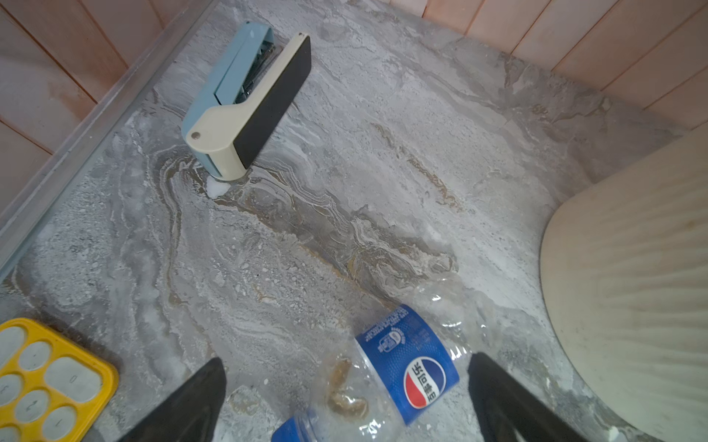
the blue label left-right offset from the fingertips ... 3.7 cm to the right
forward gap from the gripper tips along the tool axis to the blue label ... 4.0 cm
